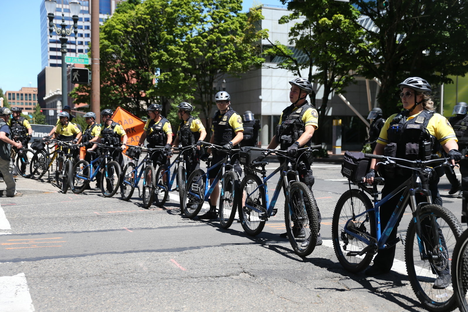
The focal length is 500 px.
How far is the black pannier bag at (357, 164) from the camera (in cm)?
485.9
